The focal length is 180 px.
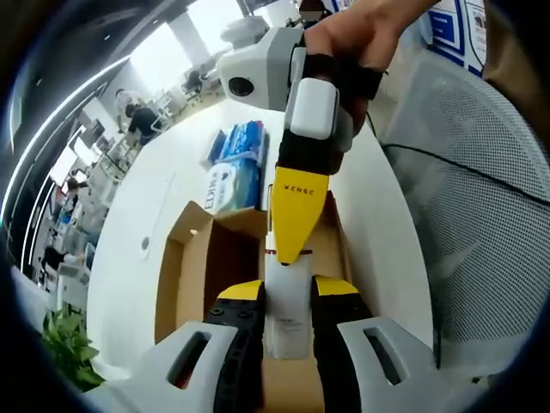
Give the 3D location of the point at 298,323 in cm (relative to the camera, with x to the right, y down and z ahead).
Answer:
(0.9, 7.1, 8.8)

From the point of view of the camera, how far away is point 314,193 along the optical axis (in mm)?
87

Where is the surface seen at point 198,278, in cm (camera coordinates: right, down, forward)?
(-10.2, 9.4, 19.2)

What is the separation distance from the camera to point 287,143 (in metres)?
0.086

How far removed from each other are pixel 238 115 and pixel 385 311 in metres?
0.660

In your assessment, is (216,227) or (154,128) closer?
(216,227)

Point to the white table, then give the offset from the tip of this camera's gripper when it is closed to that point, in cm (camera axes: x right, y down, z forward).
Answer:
(137,232), offset (-44.1, 4.7, 29.7)

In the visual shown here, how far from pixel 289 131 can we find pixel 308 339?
11.8 cm

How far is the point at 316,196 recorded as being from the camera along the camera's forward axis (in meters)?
0.087

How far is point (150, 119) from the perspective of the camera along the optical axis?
229.2 cm

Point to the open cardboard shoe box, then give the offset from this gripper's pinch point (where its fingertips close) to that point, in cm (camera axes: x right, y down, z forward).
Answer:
(203,268), offset (-9.2, 3.0, 6.6)

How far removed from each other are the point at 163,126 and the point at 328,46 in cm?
372.1

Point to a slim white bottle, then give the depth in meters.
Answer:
(288, 323), 0.088 meters

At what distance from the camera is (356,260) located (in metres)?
0.225

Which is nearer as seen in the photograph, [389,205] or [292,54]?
[292,54]

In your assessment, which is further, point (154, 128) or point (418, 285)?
point (154, 128)

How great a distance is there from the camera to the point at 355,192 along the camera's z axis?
0.281 m

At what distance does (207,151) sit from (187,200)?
131 millimetres

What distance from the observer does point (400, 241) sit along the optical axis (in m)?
0.215

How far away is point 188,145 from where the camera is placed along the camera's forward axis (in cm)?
58.8
